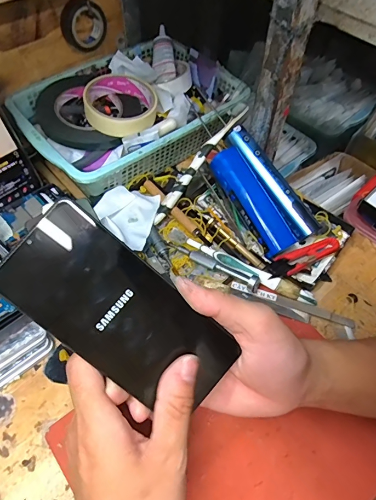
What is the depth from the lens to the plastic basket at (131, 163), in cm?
47.8
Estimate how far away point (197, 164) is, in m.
0.417
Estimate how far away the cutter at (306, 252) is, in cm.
40.0
